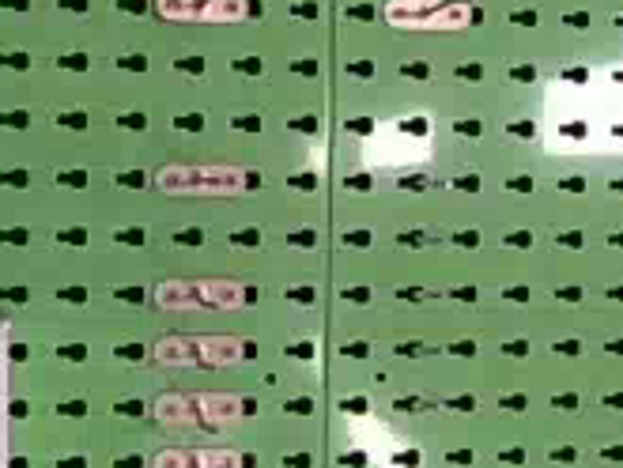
Operator: Tell me how far it is between the spot at (420, 296) and the spot at (409, 175). Give it in mm. Return JSON.
Robot: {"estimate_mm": 109}
Operator: Estimate the distance between the camera and the spot at (405, 367). Give it in mm. Return JSON.
Robot: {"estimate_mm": 746}
Operator: How far from the camera would you say the spot at (190, 266) is (mm)? Return JSON.
Robot: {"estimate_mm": 700}
Operator: What's the camera's distance to the spot at (409, 175) (mm)? Return JSON.
Robot: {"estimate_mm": 750}
Operator: i need the depth for the spot at (579, 190)
Give it in mm. Return JSON.
Robot: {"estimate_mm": 782}
Operator: How far away does the spot at (417, 62) sit from the point where this was shot (mm)? Return JSON.
Robot: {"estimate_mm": 732}
Operator: In this picture, how far from the camera is the spot at (420, 296) (mm)? Return JSON.
Robot: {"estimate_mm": 752}
